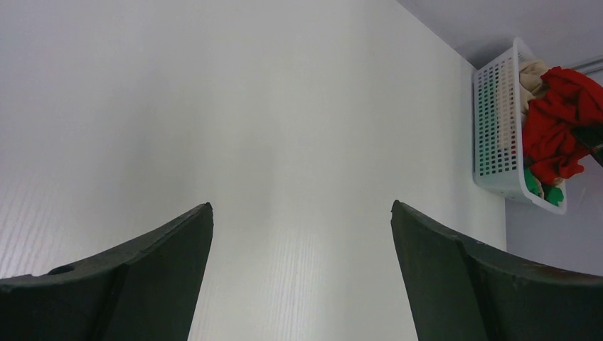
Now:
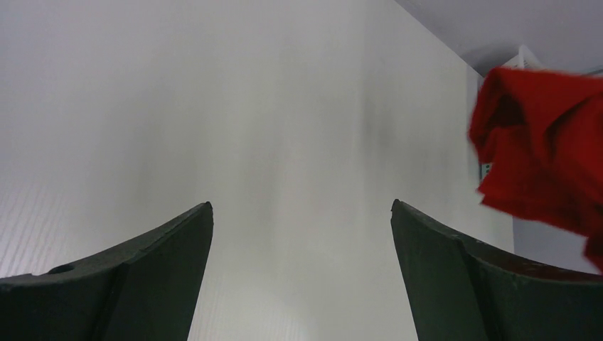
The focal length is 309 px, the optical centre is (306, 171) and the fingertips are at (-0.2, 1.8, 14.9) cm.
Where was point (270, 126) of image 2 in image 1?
[264, 124]
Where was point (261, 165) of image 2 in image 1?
[256, 164]
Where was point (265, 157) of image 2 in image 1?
[260, 156]
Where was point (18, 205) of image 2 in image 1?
[12, 202]
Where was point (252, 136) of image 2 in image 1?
[246, 135]
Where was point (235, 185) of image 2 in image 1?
[231, 184]
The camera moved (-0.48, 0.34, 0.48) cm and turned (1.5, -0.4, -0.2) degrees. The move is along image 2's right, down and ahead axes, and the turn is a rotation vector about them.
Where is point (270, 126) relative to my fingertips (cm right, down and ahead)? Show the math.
In image 1: (264, 124)
Lens distortion: small
With the camera's turn undone = (264, 124) rotated by (-1.5, 0.4, 0.2) degrees = (266, 132)
Disparity in y = 132 - 126 = 6 px, too small to triangulate
Estimated depth ≈ 36.4 cm
Right of the camera = (x - centre x) * depth / focal length = (270 - 306) * 36.4 / 309 = -4.2 cm
Down from the camera = (y - centre y) * depth / focal length = (126 - 171) * 36.4 / 309 = -5.3 cm
Offset = (right, down, depth) - fingertips = (-4.2, -5.3, 36.4) - (-0.2, 1.8, 14.9) = (-4.0, -7.1, 21.5) cm
Between the fingers? no
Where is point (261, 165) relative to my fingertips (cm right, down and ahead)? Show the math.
In image 1: (256, 164)
Lens distortion: small
With the camera's turn undone = (256, 164) rotated by (-1.5, 0.4, 0.2) degrees = (258, 172)
Disparity in y = 172 - 165 = 7 px, too small to triangulate
Estimated depth ≈ 34.9 cm
Right of the camera = (x - centre x) * depth / focal length = (261 - 306) * 34.9 / 309 = -5.1 cm
Down from the camera = (y - centre y) * depth / focal length = (165 - 171) * 34.9 / 309 = -0.7 cm
Offset = (right, down, depth) - fingertips = (-5.1, -0.7, 34.9) - (-0.2, 1.8, 14.9) = (-4.9, -2.5, 20.0) cm
Between the fingers? no
